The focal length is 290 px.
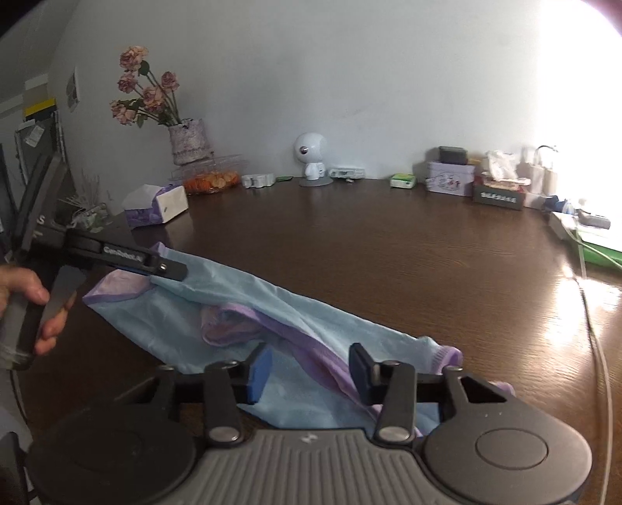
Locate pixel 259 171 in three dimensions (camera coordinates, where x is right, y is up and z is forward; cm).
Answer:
(-16.3, 35.0, 87.2)

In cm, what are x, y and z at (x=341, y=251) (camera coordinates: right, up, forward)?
(4.1, 3.8, 37.2)

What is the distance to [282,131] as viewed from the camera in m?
0.75

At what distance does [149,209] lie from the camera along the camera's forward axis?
1.877 feet

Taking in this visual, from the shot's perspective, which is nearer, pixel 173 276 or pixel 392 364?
pixel 392 364

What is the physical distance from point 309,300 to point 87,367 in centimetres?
25.2

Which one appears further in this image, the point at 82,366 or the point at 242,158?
the point at 242,158

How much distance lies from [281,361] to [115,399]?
15.5 centimetres

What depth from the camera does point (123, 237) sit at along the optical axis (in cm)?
59.0

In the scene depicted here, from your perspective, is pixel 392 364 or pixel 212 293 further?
pixel 212 293

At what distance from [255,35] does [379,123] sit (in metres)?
0.47

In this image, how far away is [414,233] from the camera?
15.40 inches

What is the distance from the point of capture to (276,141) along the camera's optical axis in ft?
2.57

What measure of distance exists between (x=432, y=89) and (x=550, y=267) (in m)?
0.47

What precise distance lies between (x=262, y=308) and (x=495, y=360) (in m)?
0.20

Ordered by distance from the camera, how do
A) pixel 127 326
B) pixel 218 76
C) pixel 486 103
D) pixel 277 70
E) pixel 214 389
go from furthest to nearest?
pixel 218 76
pixel 277 70
pixel 486 103
pixel 127 326
pixel 214 389

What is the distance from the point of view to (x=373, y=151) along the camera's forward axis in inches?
25.87

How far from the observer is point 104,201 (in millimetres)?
1792

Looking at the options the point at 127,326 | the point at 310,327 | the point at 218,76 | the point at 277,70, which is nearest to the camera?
the point at 310,327

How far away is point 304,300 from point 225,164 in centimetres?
70.4

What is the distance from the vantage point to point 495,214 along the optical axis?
0.43 m

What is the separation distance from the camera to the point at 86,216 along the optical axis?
166.2 cm

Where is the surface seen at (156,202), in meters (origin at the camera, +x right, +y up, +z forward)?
(-0.344, 0.174, 0.561)
